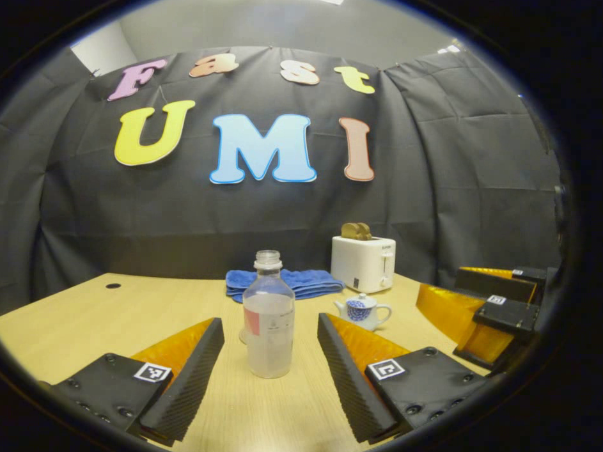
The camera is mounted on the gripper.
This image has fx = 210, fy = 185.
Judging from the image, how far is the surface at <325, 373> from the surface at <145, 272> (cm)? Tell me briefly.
About 69.5 centimetres.
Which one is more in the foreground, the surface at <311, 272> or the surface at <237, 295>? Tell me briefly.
That would be the surface at <237, 295>.
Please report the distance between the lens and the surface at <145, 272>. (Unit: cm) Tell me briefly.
Looks like 56.2 centimetres.
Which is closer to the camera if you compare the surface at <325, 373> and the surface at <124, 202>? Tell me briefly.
The surface at <325, 373>.
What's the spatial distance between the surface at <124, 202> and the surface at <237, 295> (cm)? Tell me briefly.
They're about 57.6 centimetres apart.
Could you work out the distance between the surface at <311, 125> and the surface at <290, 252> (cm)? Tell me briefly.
54.8 centimetres or so.
